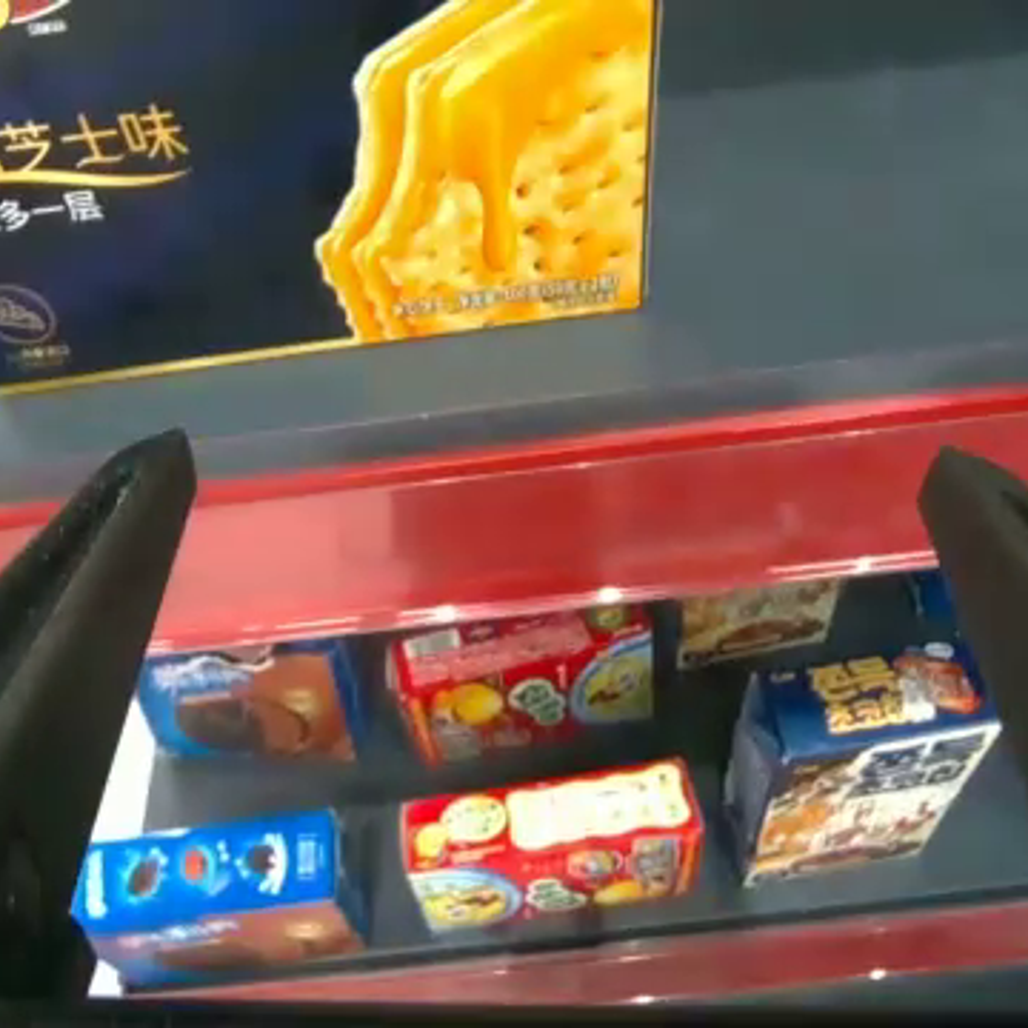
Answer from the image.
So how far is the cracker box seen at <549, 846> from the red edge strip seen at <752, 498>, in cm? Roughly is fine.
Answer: 29 cm
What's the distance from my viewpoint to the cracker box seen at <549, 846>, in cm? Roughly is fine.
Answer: 45 cm
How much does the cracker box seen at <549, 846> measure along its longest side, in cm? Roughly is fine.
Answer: 14 cm
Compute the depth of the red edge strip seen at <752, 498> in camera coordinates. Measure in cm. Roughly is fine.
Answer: 21 cm
